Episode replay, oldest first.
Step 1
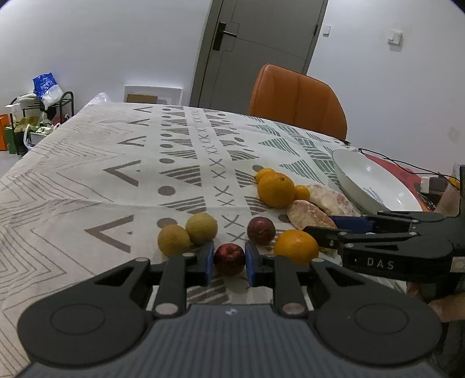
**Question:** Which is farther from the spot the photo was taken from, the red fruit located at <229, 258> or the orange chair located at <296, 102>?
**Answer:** The orange chair.

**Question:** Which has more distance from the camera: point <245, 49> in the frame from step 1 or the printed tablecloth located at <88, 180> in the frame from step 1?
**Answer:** Point <245, 49> in the frame from step 1.

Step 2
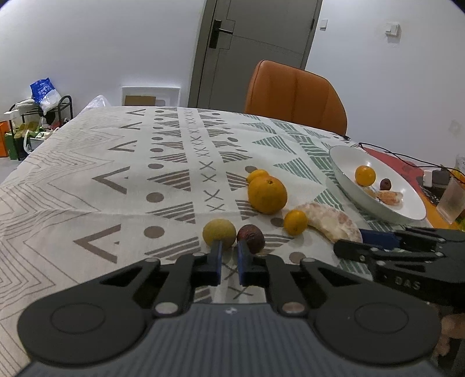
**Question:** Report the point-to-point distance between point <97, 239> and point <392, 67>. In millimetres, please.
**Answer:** ~1313 mm.

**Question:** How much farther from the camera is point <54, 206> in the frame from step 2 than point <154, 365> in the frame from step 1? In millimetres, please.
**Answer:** 132 mm.

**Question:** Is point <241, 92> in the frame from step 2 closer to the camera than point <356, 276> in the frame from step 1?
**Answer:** No.

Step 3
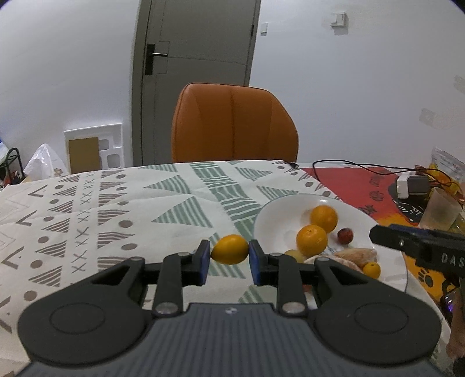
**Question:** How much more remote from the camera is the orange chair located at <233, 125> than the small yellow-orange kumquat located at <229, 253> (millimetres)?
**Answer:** ~585 mm.

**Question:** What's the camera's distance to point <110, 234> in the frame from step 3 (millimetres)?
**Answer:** ~235 mm.

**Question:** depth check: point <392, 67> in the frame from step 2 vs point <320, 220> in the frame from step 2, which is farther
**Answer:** Point <392, 67> in the frame from step 2.

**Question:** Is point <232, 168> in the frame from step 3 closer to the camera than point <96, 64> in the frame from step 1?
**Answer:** Yes.

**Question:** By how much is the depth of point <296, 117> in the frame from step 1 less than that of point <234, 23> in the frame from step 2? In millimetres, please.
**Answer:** 406 mm.

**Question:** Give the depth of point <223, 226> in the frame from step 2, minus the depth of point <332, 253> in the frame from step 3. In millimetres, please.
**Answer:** -85 mm.

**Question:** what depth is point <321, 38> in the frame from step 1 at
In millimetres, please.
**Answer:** ~1310 mm.

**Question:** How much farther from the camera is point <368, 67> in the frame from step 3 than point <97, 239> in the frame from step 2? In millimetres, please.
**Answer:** 509 mm.

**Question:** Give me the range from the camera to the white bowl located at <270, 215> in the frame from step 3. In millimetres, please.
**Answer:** ~266 mm.

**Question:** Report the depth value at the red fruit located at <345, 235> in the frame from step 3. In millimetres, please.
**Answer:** ~262 mm.

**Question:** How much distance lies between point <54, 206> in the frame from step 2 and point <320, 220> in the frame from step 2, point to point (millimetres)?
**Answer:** ~282 mm.

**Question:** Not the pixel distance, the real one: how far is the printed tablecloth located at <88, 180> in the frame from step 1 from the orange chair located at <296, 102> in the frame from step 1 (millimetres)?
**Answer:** ~815 mm.

